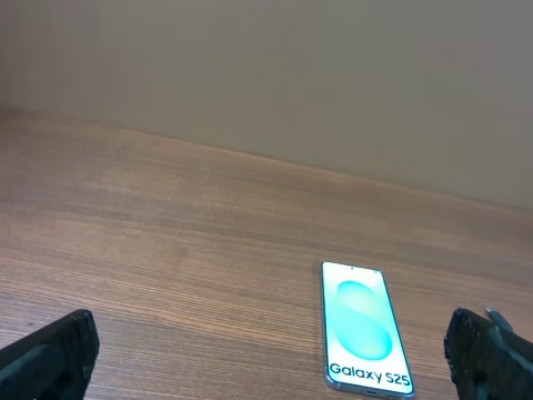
Q: Which way should I jog the tool to line it up with the phone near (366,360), left or right?
[A] right
[B] left
A: A
